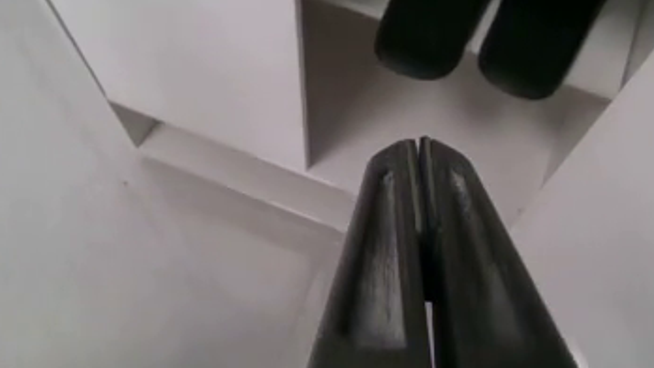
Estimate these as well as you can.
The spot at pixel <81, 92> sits 93cm from the camera.
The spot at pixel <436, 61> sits 52cm from the camera.
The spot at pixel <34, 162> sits 91cm from the camera.
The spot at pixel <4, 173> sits 90cm from the camera.
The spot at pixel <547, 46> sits 51cm from the camera.
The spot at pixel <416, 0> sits 54cm from the camera.
